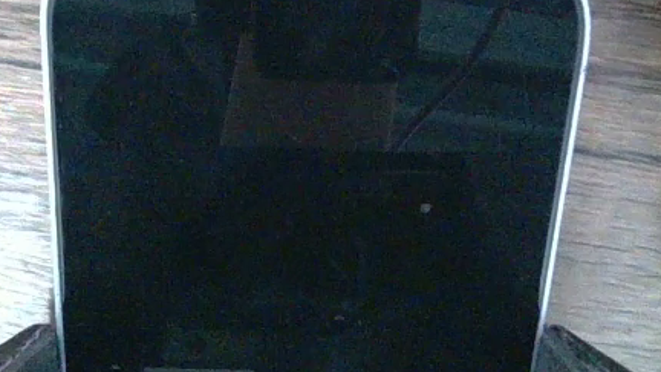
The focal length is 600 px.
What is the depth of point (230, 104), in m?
0.08
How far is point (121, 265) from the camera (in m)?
0.09
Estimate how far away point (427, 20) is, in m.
0.08
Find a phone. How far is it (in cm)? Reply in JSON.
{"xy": [311, 126], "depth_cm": 8.2}
